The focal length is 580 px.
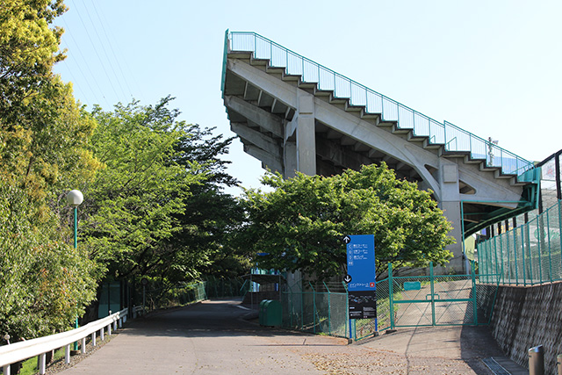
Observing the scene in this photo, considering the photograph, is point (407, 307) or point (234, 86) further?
point (234, 86)

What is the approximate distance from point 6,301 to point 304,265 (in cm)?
1501

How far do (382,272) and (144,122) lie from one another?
1705 cm

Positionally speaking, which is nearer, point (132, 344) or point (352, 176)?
point (132, 344)

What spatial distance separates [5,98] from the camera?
15945mm

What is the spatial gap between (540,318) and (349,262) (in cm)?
800

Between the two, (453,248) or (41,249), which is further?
(453,248)

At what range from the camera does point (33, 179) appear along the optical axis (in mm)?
15875

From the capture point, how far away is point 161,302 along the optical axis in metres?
47.9

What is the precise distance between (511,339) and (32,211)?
504 inches

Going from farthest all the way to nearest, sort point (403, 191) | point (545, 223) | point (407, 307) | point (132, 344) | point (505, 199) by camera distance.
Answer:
point (505, 199), point (403, 191), point (407, 307), point (132, 344), point (545, 223)

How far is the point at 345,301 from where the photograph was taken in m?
21.8

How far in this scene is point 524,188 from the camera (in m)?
35.0

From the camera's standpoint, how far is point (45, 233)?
16.4m

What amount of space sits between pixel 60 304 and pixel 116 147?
1124 centimetres

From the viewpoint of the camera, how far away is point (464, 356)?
48.7 feet

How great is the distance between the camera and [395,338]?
18859 millimetres

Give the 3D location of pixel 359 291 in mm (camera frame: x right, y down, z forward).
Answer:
(2669, 3519, 19812)

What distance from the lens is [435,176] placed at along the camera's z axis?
34.4 metres

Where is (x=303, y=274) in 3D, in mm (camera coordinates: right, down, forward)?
(1114, 4326, 29031)

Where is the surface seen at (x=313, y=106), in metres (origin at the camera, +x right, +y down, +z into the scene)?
(1.89, -4.63, 33.44)

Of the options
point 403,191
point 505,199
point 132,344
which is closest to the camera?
point 132,344

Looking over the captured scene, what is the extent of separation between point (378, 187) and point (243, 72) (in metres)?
10.6
